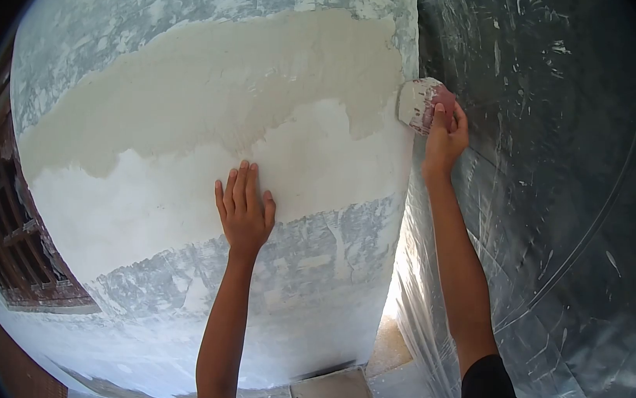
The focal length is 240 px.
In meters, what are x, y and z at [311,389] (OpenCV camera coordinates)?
(-0.040, 0.849, 0.822)

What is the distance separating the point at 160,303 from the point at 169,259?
0.569ft

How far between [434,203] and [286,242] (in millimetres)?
295

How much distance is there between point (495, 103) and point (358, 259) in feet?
1.464

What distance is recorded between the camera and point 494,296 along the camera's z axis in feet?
1.228

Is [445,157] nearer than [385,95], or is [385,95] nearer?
[445,157]

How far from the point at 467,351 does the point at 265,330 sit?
21.97 inches

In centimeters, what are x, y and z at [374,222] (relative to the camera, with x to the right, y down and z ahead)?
(12.4, 5.1, 50.9)

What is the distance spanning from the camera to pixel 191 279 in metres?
0.461

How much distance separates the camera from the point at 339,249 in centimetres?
52.4

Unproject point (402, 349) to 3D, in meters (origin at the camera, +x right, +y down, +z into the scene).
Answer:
(0.598, 1.070, 1.385)

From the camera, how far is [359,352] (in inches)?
34.21

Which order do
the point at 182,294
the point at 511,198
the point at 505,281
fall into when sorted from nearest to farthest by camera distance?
the point at 511,198
the point at 505,281
the point at 182,294

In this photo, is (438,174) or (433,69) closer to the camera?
(438,174)

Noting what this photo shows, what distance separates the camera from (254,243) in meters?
0.406

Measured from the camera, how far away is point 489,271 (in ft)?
1.265

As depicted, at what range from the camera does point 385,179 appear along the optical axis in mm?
462

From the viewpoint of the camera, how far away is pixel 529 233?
0.825 feet

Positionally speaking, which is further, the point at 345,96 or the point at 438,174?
the point at 345,96

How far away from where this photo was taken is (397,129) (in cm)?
41.1

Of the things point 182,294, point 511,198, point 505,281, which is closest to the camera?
point 511,198

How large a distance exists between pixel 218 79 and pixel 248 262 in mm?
307

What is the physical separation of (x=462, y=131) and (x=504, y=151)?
0.258 feet
